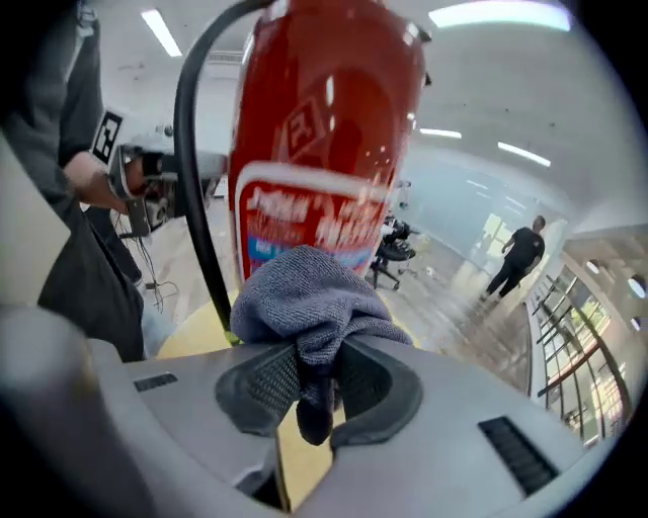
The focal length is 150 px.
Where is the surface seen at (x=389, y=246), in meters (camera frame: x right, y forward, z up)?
(0.675, 1.449, 0.107)

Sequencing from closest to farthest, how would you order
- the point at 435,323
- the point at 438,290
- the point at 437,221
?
the point at 435,323 → the point at 438,290 → the point at 437,221

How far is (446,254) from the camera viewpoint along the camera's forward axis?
3.247m

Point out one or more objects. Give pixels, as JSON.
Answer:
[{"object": "cloth", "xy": [303, 300]}, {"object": "cylinder", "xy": [322, 152]}]

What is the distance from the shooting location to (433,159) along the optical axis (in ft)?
12.211

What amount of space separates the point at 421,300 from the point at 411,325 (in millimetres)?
488

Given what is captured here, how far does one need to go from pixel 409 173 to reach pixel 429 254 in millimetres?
3305

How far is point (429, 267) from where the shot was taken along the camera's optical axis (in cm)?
241.4

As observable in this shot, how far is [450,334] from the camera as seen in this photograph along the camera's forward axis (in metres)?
1.232

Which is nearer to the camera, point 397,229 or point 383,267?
point 397,229

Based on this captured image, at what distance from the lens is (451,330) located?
1.279 metres

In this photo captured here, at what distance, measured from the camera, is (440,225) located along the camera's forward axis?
4.043m

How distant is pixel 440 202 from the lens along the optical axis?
3913 millimetres

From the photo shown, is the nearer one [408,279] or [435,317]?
[435,317]

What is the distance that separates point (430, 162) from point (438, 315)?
4909mm

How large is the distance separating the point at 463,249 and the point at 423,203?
191.8 centimetres

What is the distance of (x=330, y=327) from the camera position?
8.7 cm

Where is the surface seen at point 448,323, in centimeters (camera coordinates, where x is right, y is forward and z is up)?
(143.9, 136.7, -75.6)
